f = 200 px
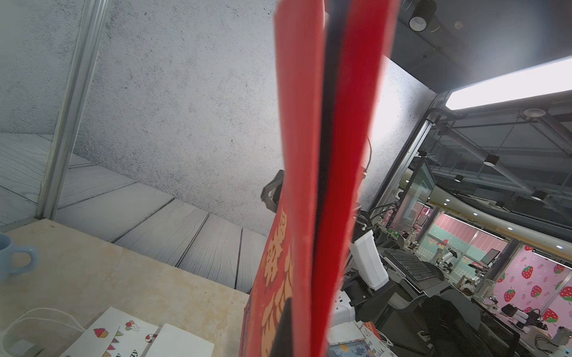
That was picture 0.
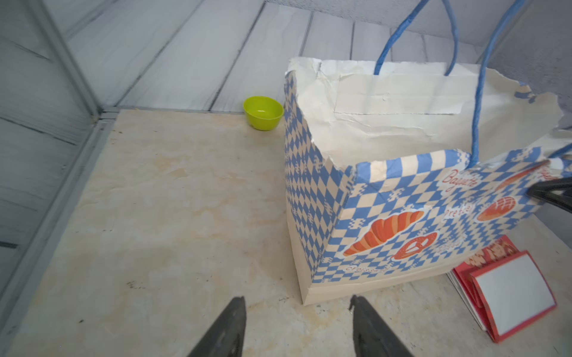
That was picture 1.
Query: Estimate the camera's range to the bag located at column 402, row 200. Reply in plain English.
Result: It's about 14.2 cm away.
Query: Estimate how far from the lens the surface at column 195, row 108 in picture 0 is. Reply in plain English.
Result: Somewhere near 63.4 cm.
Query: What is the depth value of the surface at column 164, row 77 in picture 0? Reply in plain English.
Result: Roughly 60.4 cm.
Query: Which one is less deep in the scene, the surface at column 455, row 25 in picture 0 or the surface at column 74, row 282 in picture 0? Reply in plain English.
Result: Going with the surface at column 74, row 282 in picture 0.
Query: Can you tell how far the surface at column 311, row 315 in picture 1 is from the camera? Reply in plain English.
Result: I'd estimate 31.0 cm.
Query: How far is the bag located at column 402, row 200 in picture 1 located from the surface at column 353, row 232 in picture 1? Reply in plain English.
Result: Roughly 4.2 cm.
